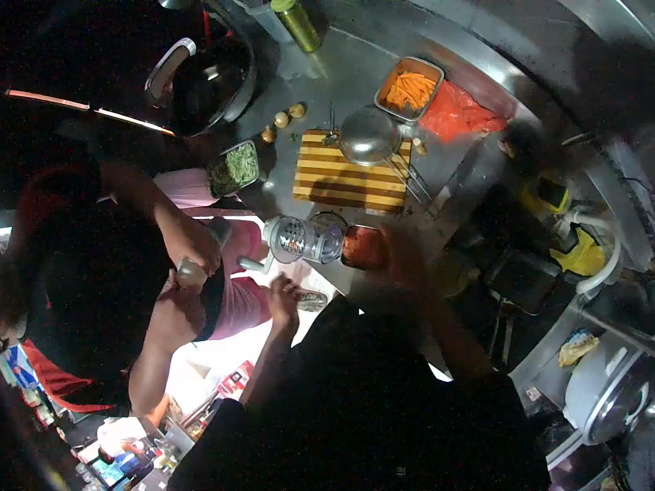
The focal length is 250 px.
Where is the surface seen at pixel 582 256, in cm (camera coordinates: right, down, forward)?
(78.8, 4.2, 48.2)

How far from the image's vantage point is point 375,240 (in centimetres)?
57.9

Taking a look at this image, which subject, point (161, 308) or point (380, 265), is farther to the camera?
point (380, 265)

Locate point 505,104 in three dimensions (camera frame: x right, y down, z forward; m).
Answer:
(0.426, -0.353, 0.432)

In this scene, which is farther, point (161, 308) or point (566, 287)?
point (566, 287)

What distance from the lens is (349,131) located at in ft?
1.93

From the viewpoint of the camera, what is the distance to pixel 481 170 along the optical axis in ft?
1.83

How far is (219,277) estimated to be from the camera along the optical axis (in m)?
0.73

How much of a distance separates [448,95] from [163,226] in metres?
0.76

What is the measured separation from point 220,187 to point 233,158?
0.09m

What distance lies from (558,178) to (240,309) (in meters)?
1.10

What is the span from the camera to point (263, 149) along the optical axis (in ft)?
2.35

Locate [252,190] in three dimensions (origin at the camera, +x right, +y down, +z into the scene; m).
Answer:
(-0.232, -0.167, 0.742)

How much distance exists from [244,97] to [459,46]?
0.65 metres

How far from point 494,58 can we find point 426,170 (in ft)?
1.14

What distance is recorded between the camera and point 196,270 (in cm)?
50.9

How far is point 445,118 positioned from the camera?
1.725ft

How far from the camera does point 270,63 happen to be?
0.69 meters

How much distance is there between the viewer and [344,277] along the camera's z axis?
2.248 ft

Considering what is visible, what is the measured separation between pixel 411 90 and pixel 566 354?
1.01 metres
